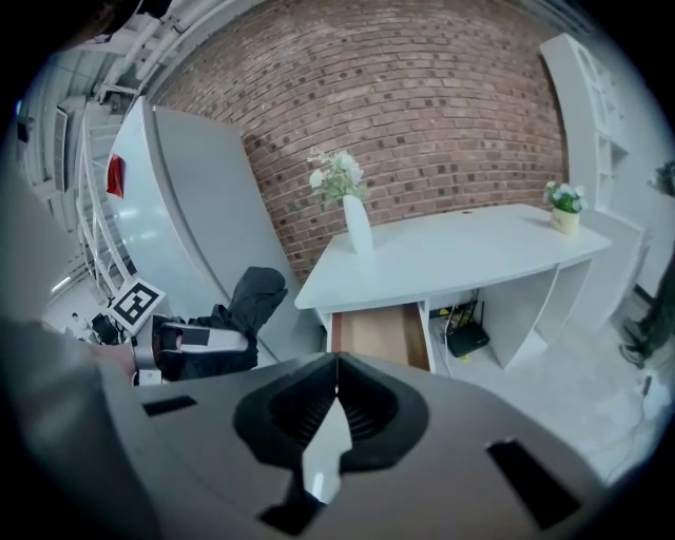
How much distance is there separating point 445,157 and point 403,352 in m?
0.933

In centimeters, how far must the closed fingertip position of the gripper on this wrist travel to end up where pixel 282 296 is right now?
19.5

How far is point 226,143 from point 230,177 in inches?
7.34

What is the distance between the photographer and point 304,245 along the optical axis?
972 millimetres

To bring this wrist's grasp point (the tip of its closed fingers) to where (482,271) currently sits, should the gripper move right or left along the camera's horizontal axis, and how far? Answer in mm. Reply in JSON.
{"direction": "right", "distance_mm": 343}

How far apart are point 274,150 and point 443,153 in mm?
888

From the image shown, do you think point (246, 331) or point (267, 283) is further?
point (267, 283)

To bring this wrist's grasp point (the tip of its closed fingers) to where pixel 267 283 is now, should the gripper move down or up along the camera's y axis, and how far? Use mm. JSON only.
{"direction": "up", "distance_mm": 35}

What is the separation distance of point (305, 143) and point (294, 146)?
0.191 feet

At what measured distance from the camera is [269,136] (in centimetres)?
66.9

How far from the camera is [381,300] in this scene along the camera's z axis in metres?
0.342

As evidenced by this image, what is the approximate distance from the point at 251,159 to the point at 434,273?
104.7cm

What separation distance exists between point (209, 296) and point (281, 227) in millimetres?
614

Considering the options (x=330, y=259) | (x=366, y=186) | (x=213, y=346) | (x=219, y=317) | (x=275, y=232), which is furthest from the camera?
(x=275, y=232)

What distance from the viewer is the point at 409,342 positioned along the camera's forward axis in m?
0.476

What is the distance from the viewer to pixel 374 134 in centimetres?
62.8

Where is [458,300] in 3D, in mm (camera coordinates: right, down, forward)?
(839, 194, 956)

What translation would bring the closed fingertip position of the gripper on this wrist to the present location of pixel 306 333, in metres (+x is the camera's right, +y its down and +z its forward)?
(-0.202, 0.349, 0.889)

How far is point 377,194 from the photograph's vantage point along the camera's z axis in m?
0.778

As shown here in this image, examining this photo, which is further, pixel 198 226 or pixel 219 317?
pixel 198 226

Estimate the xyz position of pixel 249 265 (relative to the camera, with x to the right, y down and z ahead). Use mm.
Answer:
(-379, -31, 629)

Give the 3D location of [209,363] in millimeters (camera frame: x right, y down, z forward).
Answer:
(-135, 96, 127)

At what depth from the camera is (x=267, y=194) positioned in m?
0.833

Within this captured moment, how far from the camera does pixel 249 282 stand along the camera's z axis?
9.65 inches

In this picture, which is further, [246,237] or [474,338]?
[474,338]

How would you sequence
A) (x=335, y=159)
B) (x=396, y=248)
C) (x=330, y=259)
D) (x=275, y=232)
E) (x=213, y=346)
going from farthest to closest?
(x=275, y=232), (x=330, y=259), (x=396, y=248), (x=335, y=159), (x=213, y=346)

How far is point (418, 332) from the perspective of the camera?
46.7cm
